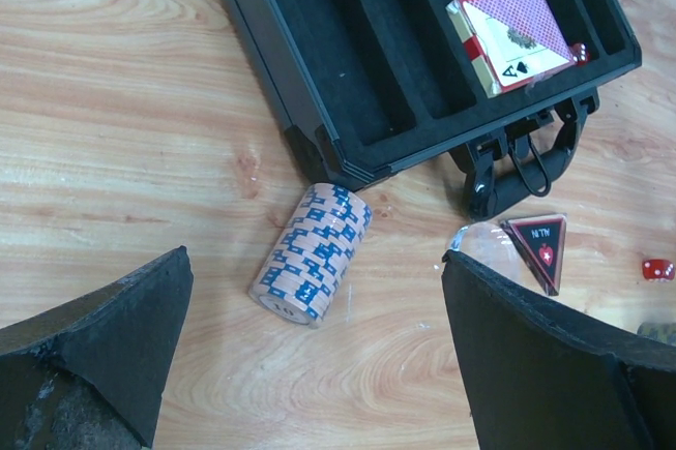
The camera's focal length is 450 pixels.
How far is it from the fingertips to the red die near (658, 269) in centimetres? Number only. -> 38.2
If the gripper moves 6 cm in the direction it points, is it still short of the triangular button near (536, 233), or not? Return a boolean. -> True
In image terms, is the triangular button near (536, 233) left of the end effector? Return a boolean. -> False
